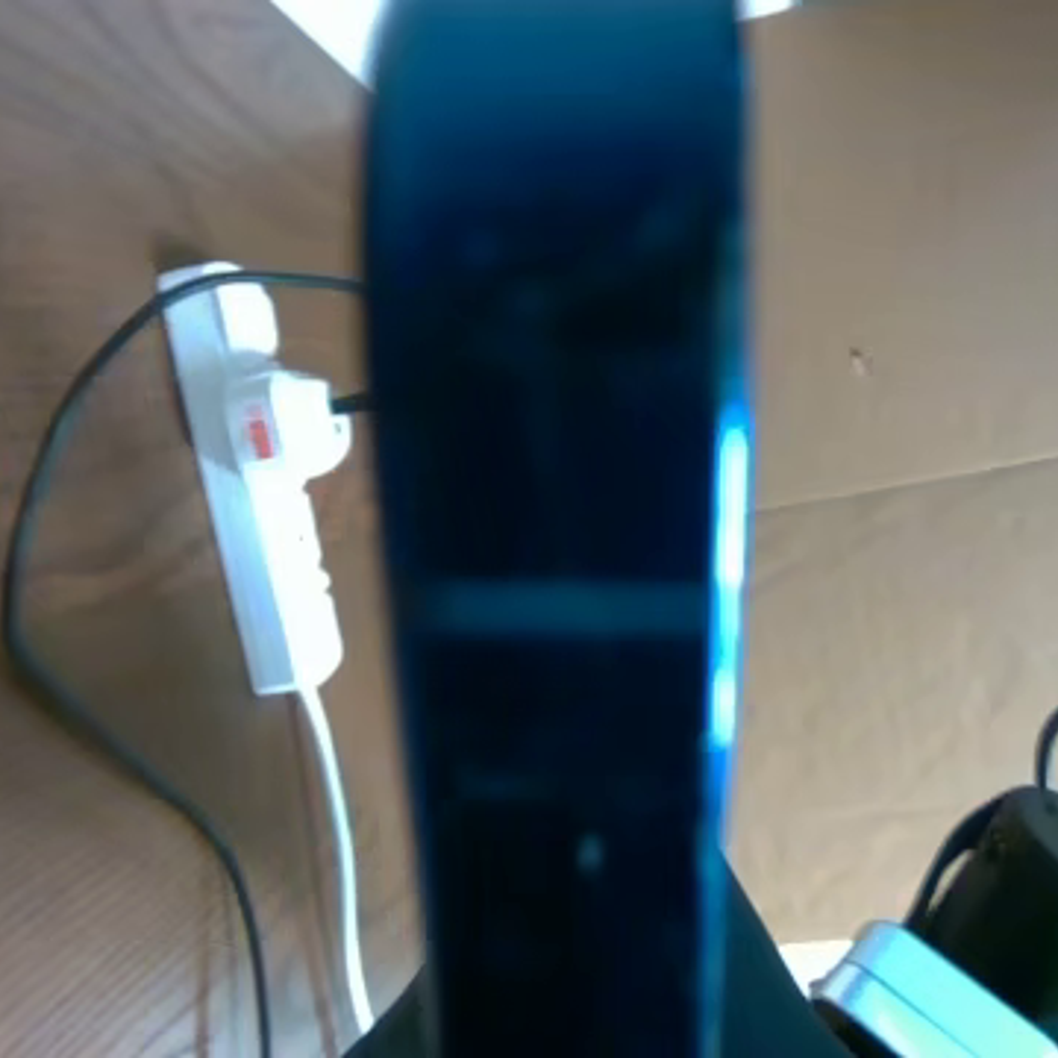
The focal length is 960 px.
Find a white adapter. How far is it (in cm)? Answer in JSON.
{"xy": [271, 439], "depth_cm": 42.3}
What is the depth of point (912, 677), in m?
0.851
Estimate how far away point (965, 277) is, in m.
0.799
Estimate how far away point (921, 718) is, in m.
0.853
